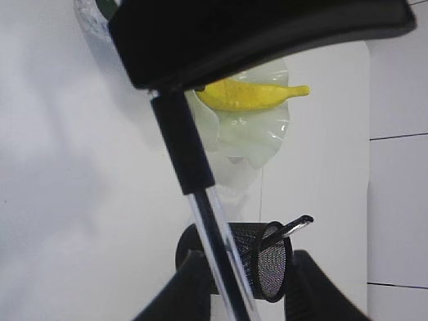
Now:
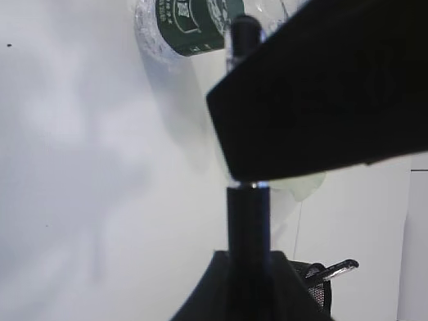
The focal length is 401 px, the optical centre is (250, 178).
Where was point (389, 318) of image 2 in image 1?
[361, 280]
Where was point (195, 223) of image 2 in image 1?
[155, 195]
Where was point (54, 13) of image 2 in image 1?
out of view
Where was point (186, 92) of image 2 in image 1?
hidden
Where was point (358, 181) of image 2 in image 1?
[317, 151]
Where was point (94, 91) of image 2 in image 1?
[40, 71]
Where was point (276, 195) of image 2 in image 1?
[235, 167]
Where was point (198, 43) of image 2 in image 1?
hidden
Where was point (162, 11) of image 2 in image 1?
out of view
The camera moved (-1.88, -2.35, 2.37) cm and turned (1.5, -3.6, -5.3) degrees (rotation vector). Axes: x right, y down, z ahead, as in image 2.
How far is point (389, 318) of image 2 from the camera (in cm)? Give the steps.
Same point in image 1: (361, 280)
Lens distortion: small
Without the rotation = (361, 280) rotated by (-1.5, 3.6, 5.3) degrees = (379, 305)
Shift in y = 305 − 318 = -13 px
Pixels from centre = 305 − 178 = 127 px
Depth = (focal length × move down − pixels from centre × move ahead) / shift = (401 × (-2.35) − 127 × 2.37) / (-13) = (-942.35 − 300.99) / (-13) = -1243.34 / (-13) = 95.6 cm
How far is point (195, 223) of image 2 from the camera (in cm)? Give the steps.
Same point in image 1: (155, 195)
Lens distortion: small
Without the rotation = (155, 195) rotated by (-1.5, 3.6, 5.3) degrees = (180, 198)
Shift in y = 198 − 223 = -25 px
Pixels from centre = 198 − 178 = 20 px
Depth = (focal length × move down − pixels from centre × move ahead) / shift = (401 × (-2.35) − 20 × 2.37) / (-25) = (-942.35 − 47.4) / (-25) = -989.75 / (-25) = 39.6 cm
